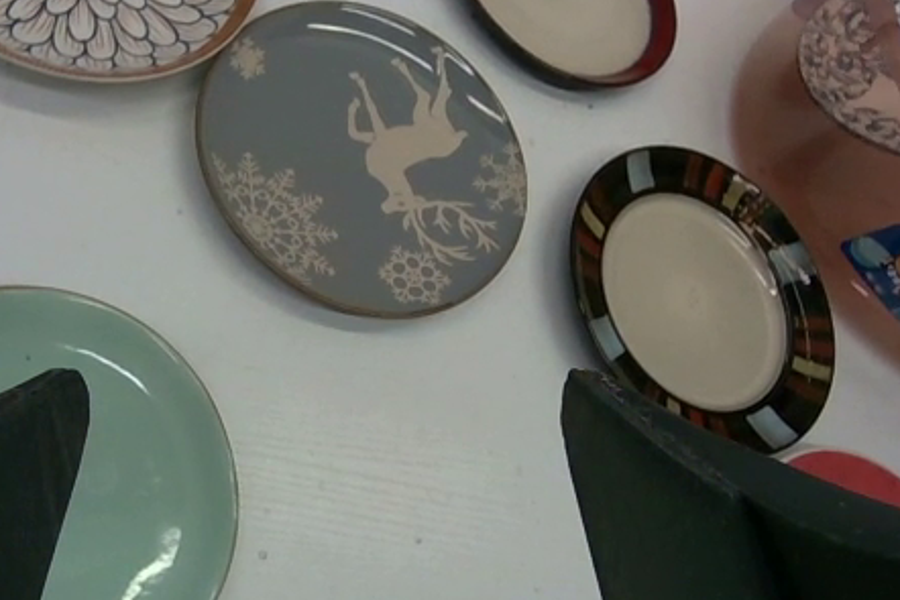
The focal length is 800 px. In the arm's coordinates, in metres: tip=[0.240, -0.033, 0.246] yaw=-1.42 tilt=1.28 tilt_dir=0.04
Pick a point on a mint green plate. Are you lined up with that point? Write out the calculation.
Mint green plate: at (135, 491)
Going straight down, the gripper lands at: (154, 517)
Offset right in the image ≈ -0.009 m
Offset up in the image ≈ 0.012 m
Image right, in the arm's axes = (cos(yaw), sin(yaw)) = (cos(-1.42), sin(-1.42)) = (0.150, -0.989)
Image up, in the arm's axes = (-sin(yaw), cos(yaw)) = (0.989, 0.150)
Move = offset right * image right + offset up * image up = -0.009 * (0.150, -0.989) + 0.012 * (0.989, 0.150) = (0.011, 0.011) m
Goal = tip + move = (0.240, -0.033) + (0.011, 0.011) = (0.251, -0.022) m
Length of the move = sqrt(0.011^2 + 0.011^2) = 0.016 m
Lined up (within 0.02 m)? 0.016 < 0.02, so yes
